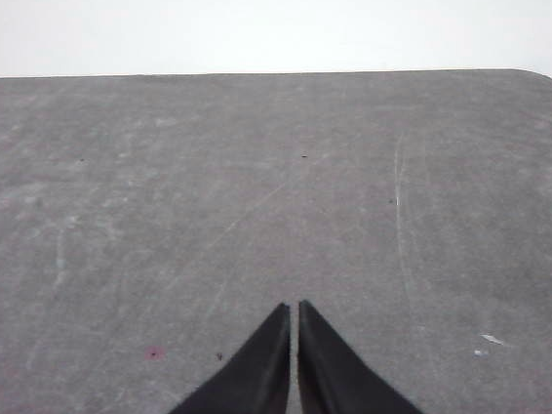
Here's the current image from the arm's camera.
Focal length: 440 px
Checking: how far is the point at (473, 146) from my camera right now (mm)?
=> 463 mm
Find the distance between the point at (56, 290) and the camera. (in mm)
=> 299 mm
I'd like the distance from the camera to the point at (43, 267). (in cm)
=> 31.9 cm
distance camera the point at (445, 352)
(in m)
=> 0.246 m
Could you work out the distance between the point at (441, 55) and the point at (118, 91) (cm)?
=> 48.4 cm
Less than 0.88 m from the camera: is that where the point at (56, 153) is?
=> yes
